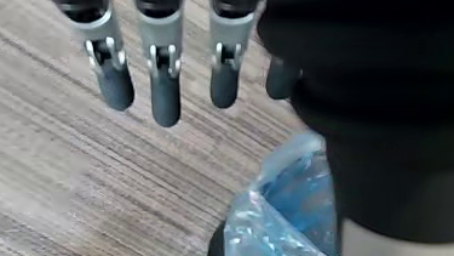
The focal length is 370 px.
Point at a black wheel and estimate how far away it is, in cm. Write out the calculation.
Pixel: (115, 81)
Edge pixels: (101, 89), (131, 82)
Size in pixels = √((131 - 101)² + (89 - 82)²) = 31 px
Physical size ≈ 1.3 cm
Distance from the camera = focal length · physical size / size in pixels = 370 · 1.3 / 31 = 15.5 cm
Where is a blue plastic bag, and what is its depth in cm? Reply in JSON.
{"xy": [279, 231], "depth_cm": 31.9}
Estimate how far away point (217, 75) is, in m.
0.16
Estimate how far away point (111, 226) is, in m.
0.58
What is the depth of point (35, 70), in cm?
62.1
